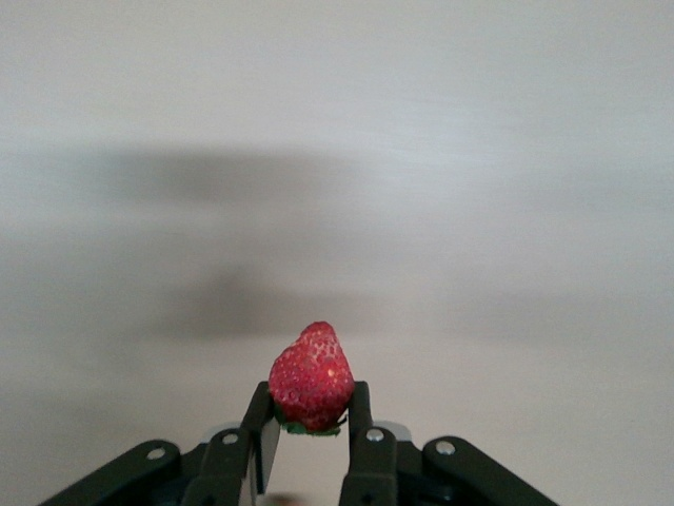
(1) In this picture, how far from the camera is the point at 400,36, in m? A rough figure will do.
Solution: Its depth is about 0.24 m.
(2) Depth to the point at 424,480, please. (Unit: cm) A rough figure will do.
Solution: The point at 424,480 sits about 10 cm away.
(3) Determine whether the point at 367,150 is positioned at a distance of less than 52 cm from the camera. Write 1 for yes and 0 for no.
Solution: 1
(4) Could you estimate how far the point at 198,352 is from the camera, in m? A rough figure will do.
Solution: The depth is 0.28 m.
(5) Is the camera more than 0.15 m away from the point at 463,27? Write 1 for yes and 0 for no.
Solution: 1
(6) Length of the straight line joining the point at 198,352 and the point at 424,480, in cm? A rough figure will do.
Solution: Straight line: 21 cm.
